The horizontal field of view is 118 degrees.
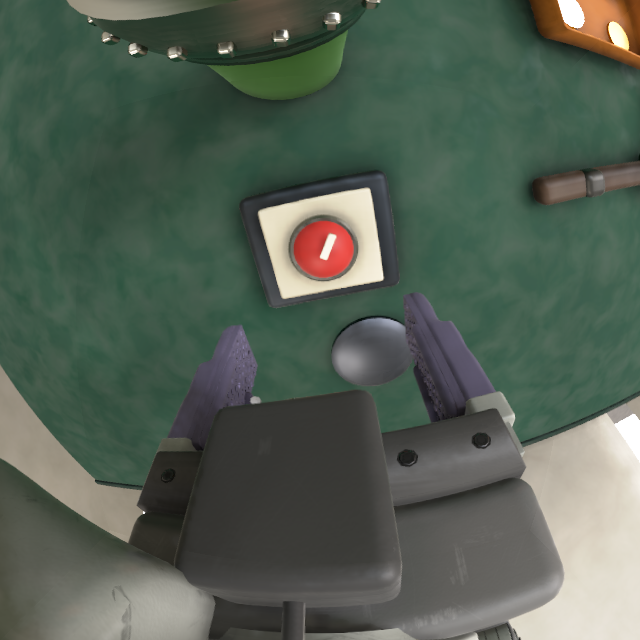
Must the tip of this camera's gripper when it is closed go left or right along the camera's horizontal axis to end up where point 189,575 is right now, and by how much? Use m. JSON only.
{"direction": "left", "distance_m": 0.020}

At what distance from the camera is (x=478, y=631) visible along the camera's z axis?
0.307 meters

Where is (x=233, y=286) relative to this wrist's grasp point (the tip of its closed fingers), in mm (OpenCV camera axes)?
(-91, -41, 149)

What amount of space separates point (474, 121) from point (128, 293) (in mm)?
401

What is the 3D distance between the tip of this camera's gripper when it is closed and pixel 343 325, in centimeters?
17.5

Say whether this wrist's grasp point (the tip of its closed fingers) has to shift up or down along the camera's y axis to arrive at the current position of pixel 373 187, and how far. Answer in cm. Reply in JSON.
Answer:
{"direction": "up", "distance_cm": 11.6}

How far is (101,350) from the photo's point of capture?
1.150 ft

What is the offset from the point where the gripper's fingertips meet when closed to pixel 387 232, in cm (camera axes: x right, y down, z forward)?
(5.6, -8.2, 10.0)

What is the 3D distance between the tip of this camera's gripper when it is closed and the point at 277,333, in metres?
0.185

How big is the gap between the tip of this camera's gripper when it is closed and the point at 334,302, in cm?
16.1

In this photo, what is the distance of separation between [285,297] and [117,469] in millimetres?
576

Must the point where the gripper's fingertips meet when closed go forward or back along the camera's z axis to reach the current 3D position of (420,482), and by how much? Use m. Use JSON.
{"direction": "back", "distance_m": 0.102}

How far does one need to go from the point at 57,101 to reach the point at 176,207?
0.677ft

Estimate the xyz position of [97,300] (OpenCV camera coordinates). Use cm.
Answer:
(-27.2, -2.4, 31.2)

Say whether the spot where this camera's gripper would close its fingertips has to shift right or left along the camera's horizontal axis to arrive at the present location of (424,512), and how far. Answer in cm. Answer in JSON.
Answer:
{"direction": "right", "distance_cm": 1.7}

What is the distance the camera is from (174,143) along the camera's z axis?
23.1 centimetres

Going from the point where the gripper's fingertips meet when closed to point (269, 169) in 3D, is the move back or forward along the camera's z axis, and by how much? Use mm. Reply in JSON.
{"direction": "forward", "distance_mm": 91}

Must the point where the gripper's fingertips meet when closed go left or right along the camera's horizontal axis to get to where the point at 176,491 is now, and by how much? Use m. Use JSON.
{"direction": "left", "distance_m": 0.039}

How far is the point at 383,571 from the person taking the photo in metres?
0.027

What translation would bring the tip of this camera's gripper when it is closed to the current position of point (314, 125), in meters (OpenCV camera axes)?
(-0.008, -0.172, 0.072)
